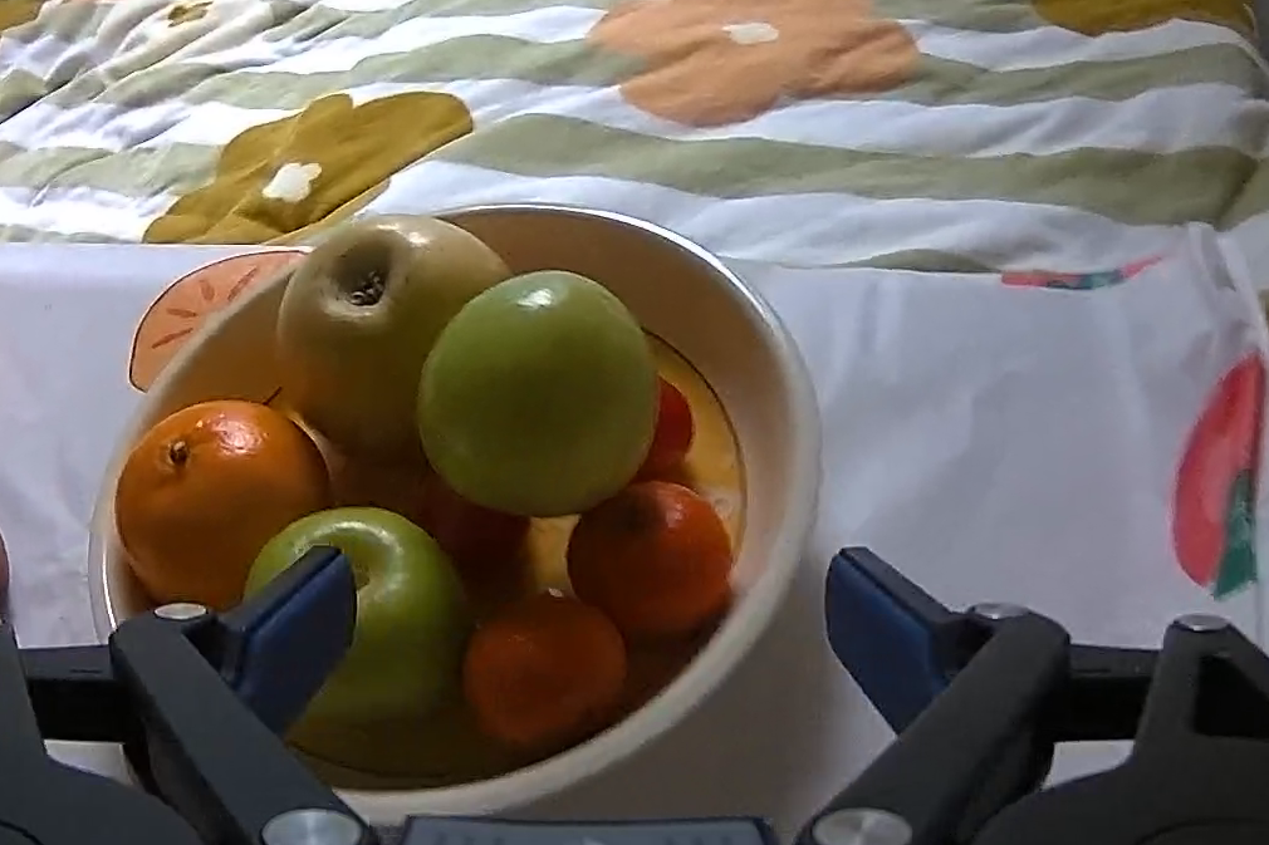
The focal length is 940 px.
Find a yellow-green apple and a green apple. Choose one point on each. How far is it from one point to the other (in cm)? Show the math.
Yellow-green apple: pixel (370, 322), depth: about 23.5 cm
Green apple: pixel (539, 393), depth: about 19.2 cm
Gap across the image: about 4.8 cm
Depth gap = 23.5 - 19.2 = 4.3 cm
Straight-line distance = sqrt(gap across the image^2 + depth gap^2) = sqrt(4.8^2 + 4.3^2) = 6.4 cm
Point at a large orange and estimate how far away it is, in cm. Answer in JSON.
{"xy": [220, 499], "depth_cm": 21.3}
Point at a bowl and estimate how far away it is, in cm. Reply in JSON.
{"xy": [790, 373], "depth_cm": 23.3}
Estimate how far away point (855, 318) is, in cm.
28.9
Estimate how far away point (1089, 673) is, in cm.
8.2
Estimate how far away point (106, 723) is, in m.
0.081
